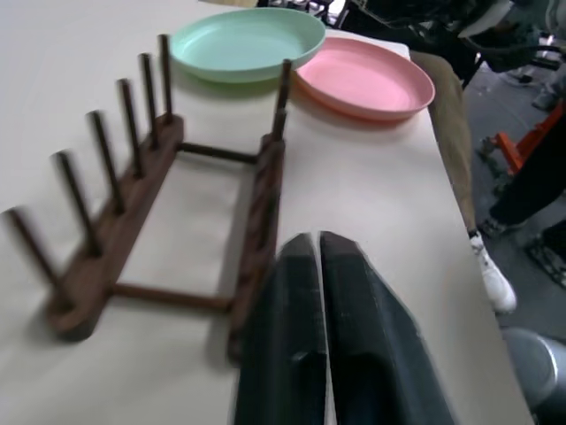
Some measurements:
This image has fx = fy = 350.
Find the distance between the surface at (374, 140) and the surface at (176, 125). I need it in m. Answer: I get 0.213 m.
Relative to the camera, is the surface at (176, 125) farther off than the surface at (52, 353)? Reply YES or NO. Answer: YES
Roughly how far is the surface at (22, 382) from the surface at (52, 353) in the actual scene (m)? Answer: Estimated: 0.017 m.
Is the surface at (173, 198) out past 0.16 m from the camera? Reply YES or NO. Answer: YES
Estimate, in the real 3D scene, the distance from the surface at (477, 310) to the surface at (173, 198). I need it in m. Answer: Around 0.249 m.
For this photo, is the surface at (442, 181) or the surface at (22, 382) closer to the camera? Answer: The closer one is the surface at (22, 382).
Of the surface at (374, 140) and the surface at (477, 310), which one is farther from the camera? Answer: The surface at (374, 140) is the farther one.
